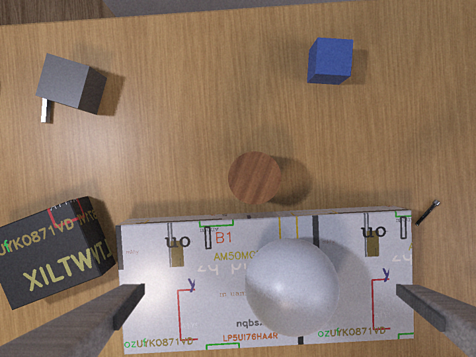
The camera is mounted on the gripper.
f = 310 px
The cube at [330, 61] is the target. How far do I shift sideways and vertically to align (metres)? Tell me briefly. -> Slide 0.049 m to the right and 0.124 m up.
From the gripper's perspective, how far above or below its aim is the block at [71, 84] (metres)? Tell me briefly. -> I'd say 0.106 m up.
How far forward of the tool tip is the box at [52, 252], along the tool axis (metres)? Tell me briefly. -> 0.081 m or so.
